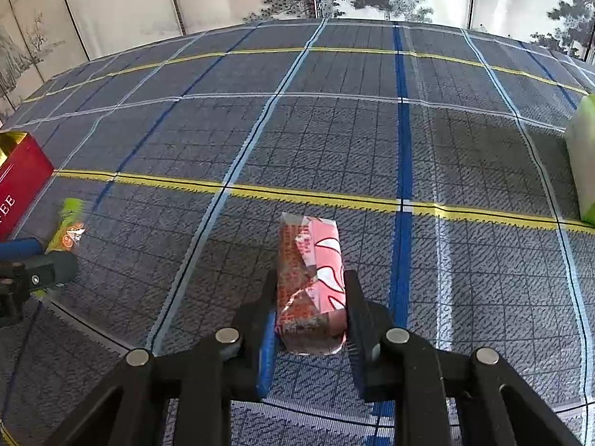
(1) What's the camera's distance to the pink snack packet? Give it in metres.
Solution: 0.098 m
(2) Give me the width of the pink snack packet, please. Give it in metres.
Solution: 0.023 m
